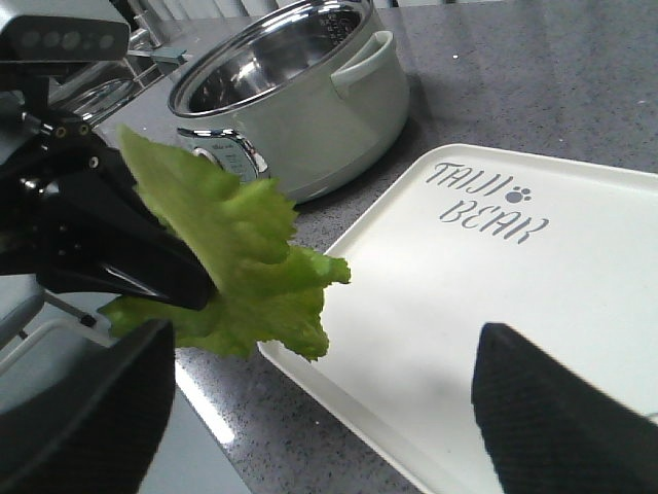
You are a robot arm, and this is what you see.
(1) Depth ordering question: the spot at column 109, row 257 in front of the spot at column 447, row 99 relative to the camera? (Y/N)
Solution: Y.
(2) Check whether the distance from the camera to the spot at column 214, row 69 is below 30 cm. (Y/N)
Solution: N.
(3) Quick one: depth of the spot at column 337, row 102? Report lengths in centimetres. Digits only.
Solution: 45.9
(4) Is the camera closer to the spot at column 606, row 29 than to the spot at column 169, row 382? (Y/N)
Solution: N.
(5) What's the depth of the spot at column 522, row 359 in this frame? Report lengths in centimetres. Digits only.
Solution: 9.8
(6) how far is the spot at column 214, row 69 from the spot at column 169, row 382 in real life
Report lengths in centimetres. Digits only.
Solution: 54.8
(7) The spot at column 447, row 99 from the spot at column 337, row 102, distance? Report lengths in centimetres. Digits only.
Solution: 18.1
